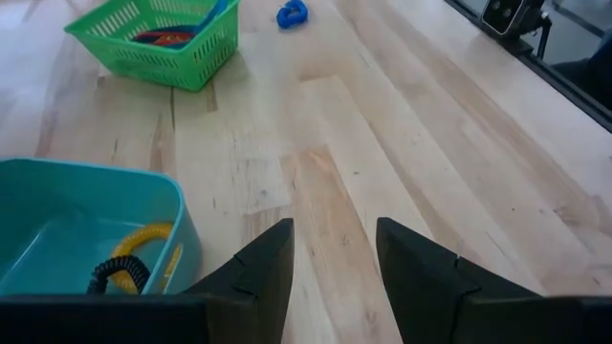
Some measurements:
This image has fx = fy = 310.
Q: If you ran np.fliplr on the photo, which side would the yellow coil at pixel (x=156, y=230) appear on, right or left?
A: right
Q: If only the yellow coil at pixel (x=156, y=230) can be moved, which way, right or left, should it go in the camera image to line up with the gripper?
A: right
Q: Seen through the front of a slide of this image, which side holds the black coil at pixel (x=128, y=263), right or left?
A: left
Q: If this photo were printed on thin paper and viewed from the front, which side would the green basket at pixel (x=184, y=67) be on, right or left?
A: left
